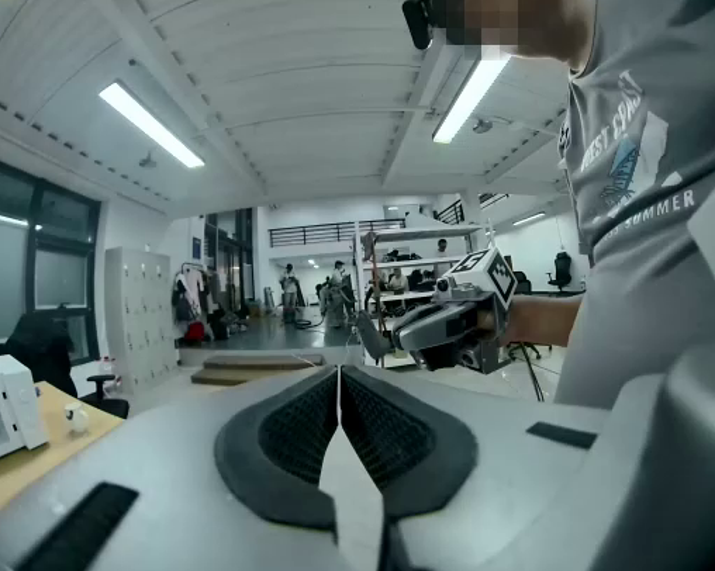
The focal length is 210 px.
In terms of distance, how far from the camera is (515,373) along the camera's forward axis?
238.2 cm

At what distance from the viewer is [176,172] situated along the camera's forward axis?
213.4cm

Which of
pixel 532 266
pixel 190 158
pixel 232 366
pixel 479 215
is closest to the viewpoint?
pixel 190 158

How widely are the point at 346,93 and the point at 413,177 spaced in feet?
6.576

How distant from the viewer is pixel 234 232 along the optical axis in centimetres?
486.3

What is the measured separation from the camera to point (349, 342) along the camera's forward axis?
3.537 metres

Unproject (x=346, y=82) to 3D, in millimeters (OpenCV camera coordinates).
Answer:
(-55, -1745, 1364)

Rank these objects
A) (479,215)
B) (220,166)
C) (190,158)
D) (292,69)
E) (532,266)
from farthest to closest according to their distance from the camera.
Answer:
(532,266) → (479,215) → (220,166) → (190,158) → (292,69)

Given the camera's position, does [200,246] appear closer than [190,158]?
No

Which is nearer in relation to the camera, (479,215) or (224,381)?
(224,381)

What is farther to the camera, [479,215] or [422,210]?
[422,210]

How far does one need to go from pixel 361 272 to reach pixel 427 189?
1913mm

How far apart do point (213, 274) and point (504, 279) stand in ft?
16.126

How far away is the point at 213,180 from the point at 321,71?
2.414 m

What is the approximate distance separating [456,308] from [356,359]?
3.234 meters

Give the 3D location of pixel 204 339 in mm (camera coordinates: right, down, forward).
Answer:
(-2984, 1143, 3592)

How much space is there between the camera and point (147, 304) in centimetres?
211.0

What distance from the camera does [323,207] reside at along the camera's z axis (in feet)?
16.711

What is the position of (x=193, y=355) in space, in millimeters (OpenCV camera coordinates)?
(-2722, 1247, 2957)

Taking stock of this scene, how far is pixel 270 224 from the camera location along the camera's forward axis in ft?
16.201

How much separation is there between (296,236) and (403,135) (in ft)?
12.440

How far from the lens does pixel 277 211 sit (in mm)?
4946

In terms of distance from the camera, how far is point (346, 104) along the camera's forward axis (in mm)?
1645
